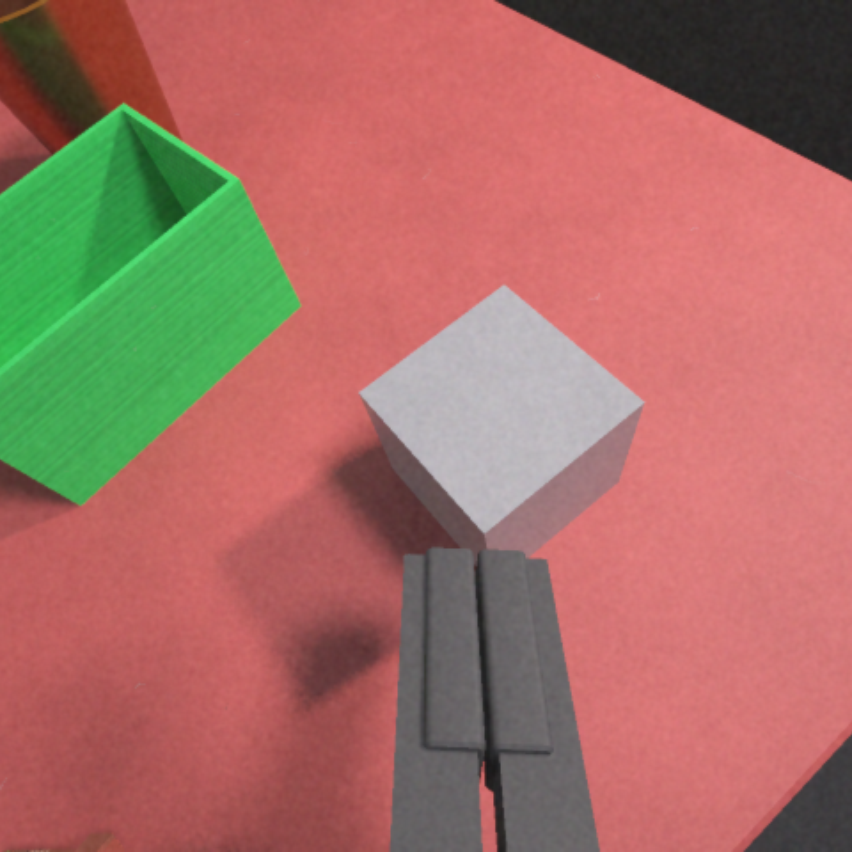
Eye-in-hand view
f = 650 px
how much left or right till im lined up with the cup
Left by 136 millimeters.
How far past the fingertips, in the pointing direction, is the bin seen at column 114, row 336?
87 millimeters.
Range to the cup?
217 millimeters.
